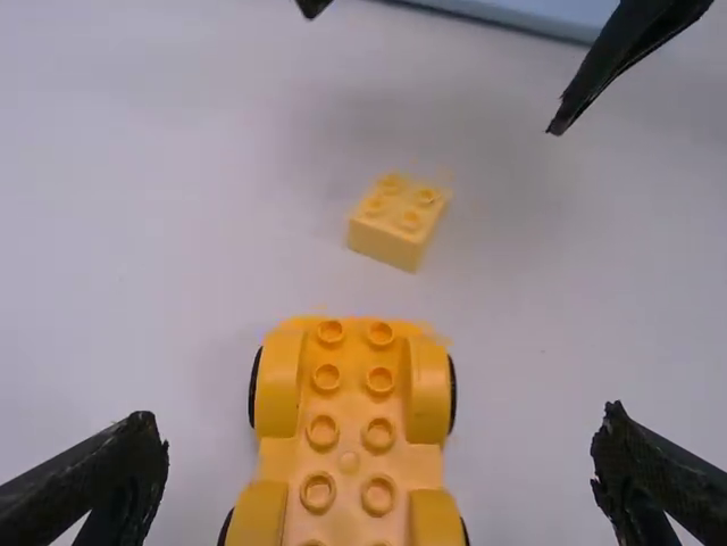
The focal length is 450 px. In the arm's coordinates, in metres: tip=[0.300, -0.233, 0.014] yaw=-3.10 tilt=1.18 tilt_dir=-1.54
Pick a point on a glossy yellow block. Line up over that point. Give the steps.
Glossy yellow block: pixel (354, 410)
Going straight down, the gripper lands at: (373, 482)
Gap right in the picture: about -0.005 m
Gap up in the picture: about 0.020 m
Picture right, in the arm's axes = (cos(yaw), sin(yaw)) = (cos(-3.10), sin(-3.10)) = (-0.999, -0.042)
Picture up, in the arm's axes = (-sin(yaw), cos(yaw)) = (0.042, -0.999)
Move = gap right * picture right + gap up * picture up = -0.005 * (-0.999, -0.042) + 0.020 * (0.042, -0.999) = (0.006, -0.020) m
New position = tip + move = (0.300, -0.233) + (0.006, -0.020) = (0.306, -0.253) m
Length of the move = sqrt(0.006^2 + (-0.020)^2) = 0.021 m
Lined up before moving (within 0.02 m)? 0.021 >= 0.02, so no
